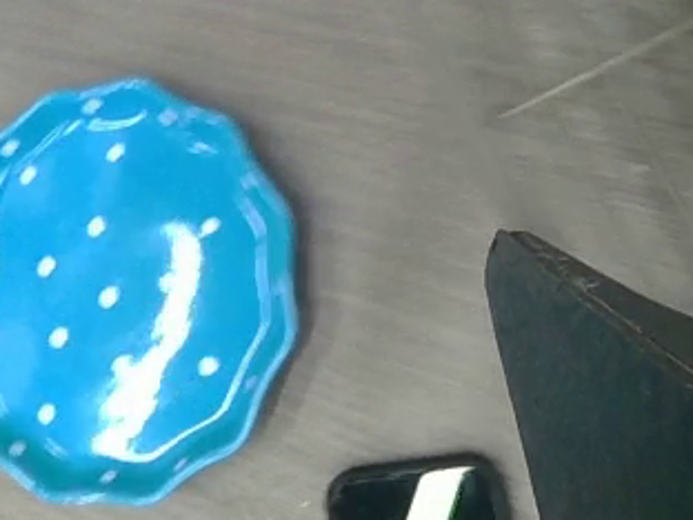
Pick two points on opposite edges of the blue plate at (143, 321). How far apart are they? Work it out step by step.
True span ≈ 19.3 cm
Edges: (107, 84), (142, 502)
Span in pixels = √((142 − 107)² + (502 − 84)²) = 419 px
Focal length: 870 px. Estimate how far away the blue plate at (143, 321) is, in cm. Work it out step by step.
Depth = focal length × true span ÷ span in pixels = 870 × 19.3 ÷ 419 = 40.1 cm
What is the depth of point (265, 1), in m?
0.43
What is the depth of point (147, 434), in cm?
39.9
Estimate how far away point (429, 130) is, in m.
0.39
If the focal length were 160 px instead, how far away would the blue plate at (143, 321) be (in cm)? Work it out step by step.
Depth = focal length × true span ÷ span in pixels = 160 × 19.3 ÷ 419 = 7.4 cm
